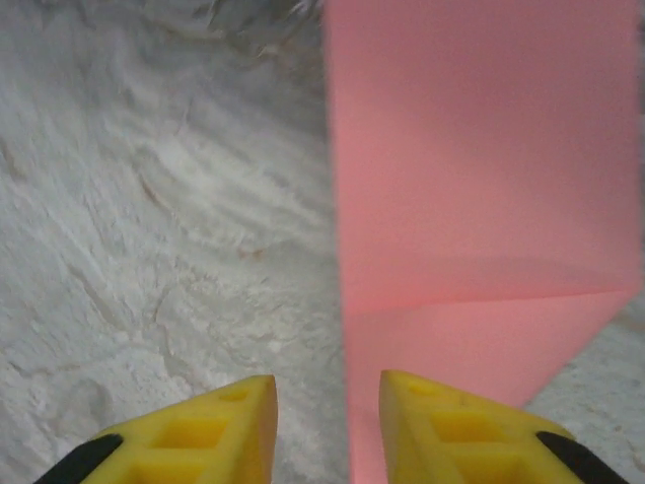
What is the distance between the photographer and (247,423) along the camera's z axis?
0.068 m

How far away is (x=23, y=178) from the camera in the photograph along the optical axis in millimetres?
215

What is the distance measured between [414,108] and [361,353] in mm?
96

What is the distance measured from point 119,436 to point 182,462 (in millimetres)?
14

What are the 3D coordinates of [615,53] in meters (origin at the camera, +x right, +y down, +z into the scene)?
(0.101, -0.065, 0.135)

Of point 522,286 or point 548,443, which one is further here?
point 522,286

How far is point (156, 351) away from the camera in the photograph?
178 mm

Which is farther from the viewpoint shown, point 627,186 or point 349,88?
point 349,88

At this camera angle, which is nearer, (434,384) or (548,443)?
(548,443)

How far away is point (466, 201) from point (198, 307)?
4.70 inches

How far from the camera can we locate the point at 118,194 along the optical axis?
0.194m

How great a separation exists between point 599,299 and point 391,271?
6.9 cm

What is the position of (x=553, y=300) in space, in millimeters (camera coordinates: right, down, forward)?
(77, 20, 131)

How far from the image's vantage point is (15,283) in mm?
209

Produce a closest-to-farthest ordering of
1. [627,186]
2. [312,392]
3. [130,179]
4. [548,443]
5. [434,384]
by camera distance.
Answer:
[548,443] → [434,384] → [627,186] → [312,392] → [130,179]

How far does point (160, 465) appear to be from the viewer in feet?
0.191

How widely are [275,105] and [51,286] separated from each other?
0.147 m

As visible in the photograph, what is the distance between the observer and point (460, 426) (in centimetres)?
7.2

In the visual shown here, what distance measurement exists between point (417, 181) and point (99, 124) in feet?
0.536

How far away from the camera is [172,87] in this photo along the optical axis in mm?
190

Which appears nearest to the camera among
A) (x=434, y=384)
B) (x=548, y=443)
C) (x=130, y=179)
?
(x=548, y=443)

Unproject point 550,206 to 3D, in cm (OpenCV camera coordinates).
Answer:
(7.8, -1.2, 13.4)

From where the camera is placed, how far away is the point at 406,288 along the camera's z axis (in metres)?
0.146
